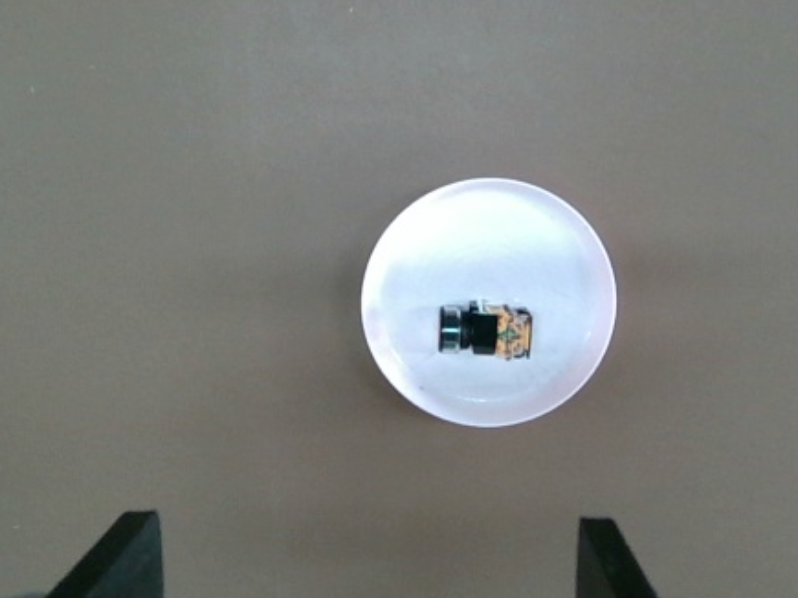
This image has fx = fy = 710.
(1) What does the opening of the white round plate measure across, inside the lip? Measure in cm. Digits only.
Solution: 17.1
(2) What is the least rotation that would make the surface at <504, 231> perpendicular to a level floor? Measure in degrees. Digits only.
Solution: 87
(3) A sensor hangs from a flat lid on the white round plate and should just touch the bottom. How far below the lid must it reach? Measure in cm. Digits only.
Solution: 1.0
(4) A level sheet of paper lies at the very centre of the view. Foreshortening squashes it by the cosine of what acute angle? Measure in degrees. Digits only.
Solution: 12
